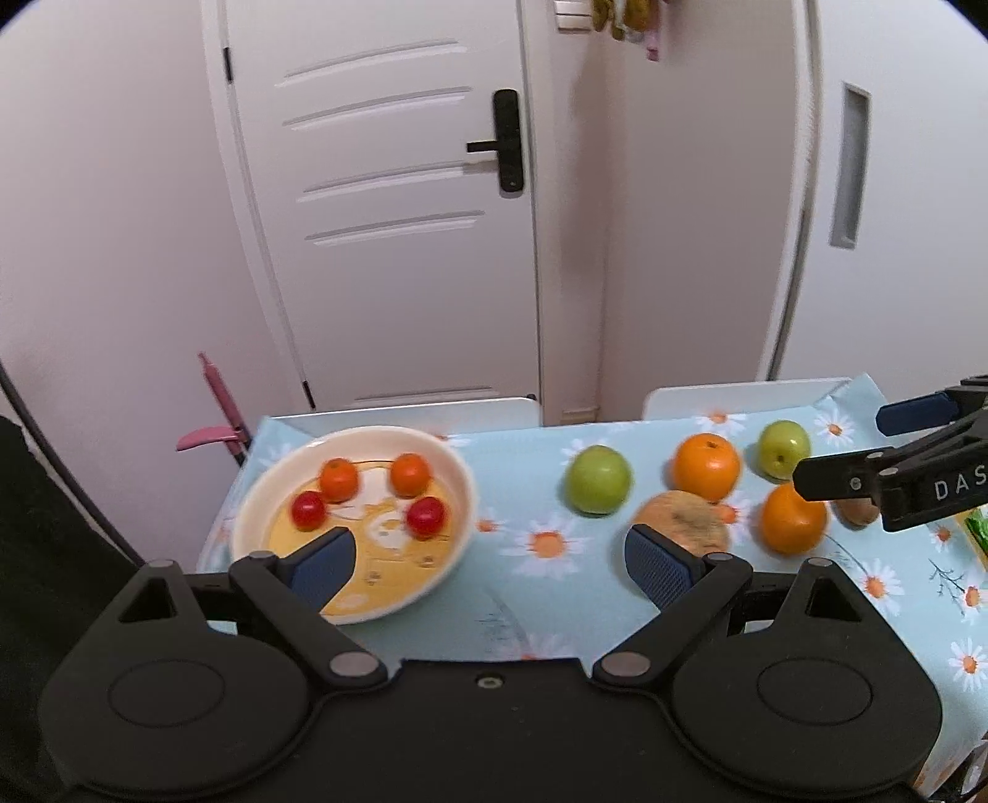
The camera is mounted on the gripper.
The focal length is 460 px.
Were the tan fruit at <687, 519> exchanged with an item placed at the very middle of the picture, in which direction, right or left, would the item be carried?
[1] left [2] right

[2]

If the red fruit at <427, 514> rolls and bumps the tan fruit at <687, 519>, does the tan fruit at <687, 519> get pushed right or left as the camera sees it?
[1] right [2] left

[1]

